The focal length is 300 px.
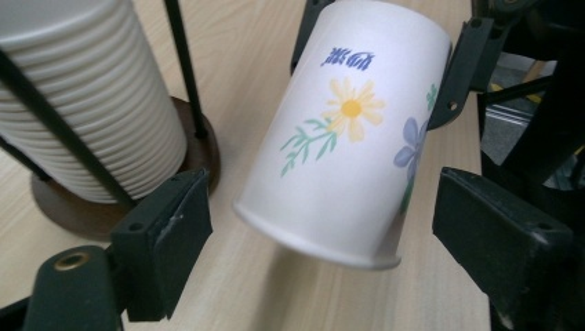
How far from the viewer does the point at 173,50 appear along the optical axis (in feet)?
0.871

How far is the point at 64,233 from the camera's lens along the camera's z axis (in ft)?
0.546

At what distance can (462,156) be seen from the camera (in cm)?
22.9

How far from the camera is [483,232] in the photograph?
0.073m

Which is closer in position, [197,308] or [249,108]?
[197,308]

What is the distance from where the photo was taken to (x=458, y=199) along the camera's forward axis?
83 mm

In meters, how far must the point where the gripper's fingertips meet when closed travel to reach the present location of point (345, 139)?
0.036

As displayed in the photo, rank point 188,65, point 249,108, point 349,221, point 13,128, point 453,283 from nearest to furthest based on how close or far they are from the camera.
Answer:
point 349,221
point 13,128
point 188,65
point 453,283
point 249,108

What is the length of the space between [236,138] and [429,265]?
0.150 metres

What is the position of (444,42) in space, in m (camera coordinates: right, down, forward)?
(0.045, -0.037, 0.089)

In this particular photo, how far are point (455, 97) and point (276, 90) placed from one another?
0.175 meters

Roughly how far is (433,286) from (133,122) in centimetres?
18.0

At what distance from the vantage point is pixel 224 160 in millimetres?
204

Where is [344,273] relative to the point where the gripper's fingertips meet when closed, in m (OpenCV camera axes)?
(0.020, 0.054, 0.056)

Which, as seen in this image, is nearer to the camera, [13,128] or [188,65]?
[13,128]

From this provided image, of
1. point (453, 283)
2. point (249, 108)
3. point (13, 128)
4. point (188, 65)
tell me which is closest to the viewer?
point (13, 128)

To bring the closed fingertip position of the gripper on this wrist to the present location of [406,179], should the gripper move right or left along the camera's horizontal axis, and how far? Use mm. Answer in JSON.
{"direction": "right", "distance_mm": 24}

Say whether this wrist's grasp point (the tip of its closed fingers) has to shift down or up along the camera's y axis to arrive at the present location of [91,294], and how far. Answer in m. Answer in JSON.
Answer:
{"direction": "down", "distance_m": 0.018}

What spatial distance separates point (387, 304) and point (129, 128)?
0.158m

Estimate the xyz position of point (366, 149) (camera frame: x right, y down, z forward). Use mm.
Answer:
(20, -4, 80)

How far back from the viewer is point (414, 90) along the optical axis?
8.4cm

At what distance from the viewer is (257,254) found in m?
0.171

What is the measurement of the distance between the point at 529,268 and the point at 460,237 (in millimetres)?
23

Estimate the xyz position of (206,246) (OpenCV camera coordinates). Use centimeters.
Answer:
(-4.9, 4.6, 17.1)

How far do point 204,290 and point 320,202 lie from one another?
0.111 meters

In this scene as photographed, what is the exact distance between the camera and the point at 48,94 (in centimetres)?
10.2

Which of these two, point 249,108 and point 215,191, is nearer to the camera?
point 215,191
